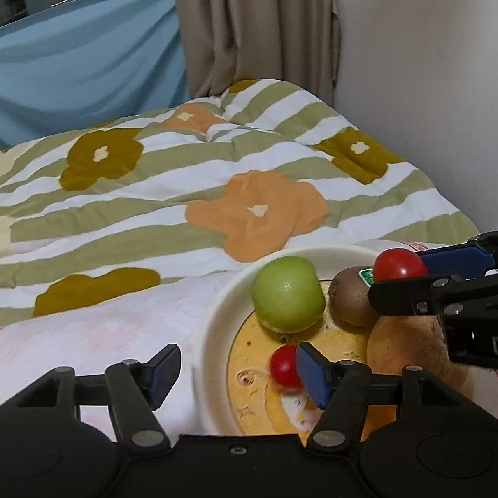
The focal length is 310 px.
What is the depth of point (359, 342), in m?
0.22
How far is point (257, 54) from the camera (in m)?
0.88
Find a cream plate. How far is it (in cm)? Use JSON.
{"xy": [211, 324], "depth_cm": 20.4}
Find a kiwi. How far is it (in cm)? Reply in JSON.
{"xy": [350, 297], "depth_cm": 20.5}
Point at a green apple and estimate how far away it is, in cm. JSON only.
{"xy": [287, 294], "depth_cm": 19.7}
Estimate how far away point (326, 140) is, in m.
0.78
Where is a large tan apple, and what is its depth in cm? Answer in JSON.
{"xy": [408, 348], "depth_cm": 14.9}
